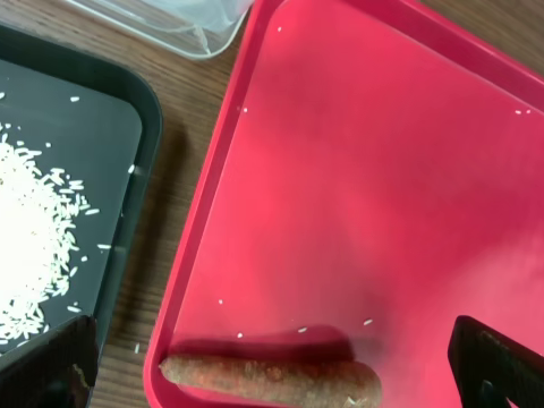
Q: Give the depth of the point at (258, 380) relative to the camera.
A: roughly 226mm
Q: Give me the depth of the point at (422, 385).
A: roughly 295mm
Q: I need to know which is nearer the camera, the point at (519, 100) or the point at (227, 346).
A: the point at (227, 346)
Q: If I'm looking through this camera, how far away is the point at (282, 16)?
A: roughly 222mm
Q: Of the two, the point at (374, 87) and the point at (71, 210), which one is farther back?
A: the point at (374, 87)
